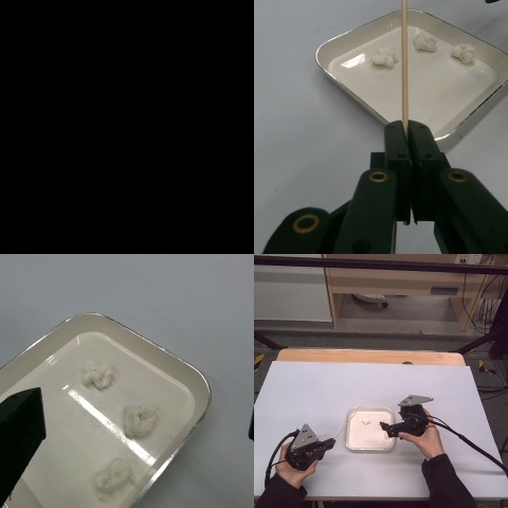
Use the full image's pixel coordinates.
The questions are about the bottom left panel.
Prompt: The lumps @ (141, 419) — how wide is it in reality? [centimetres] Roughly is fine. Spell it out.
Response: two centimetres

